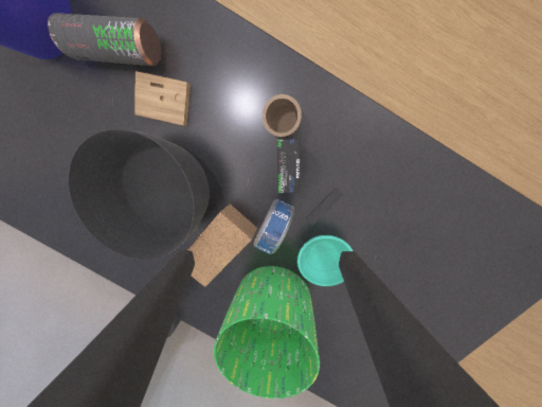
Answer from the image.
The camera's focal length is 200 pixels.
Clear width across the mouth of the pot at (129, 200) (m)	0.194 m
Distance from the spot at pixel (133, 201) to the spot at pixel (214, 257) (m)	0.198 m
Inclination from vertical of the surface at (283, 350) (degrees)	1°
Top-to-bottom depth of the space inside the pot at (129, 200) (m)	0.082 m
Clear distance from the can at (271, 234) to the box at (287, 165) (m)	0.026 m
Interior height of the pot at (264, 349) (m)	0.118 m
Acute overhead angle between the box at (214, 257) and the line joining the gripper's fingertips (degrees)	49°
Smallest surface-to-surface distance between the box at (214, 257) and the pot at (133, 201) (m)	0.012 m
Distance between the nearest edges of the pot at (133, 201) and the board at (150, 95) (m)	0.029 m
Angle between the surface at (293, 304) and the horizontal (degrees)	89°
